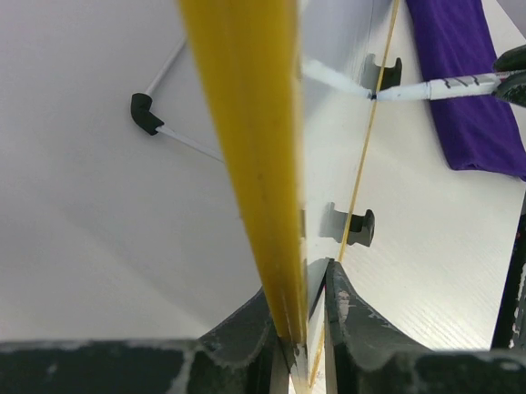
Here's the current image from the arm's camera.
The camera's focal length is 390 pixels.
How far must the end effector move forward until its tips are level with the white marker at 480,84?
About 10.3 centimeters

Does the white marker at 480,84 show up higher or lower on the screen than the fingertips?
Higher

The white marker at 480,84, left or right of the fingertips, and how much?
9.1 centimeters right

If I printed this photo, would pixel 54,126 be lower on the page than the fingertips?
No

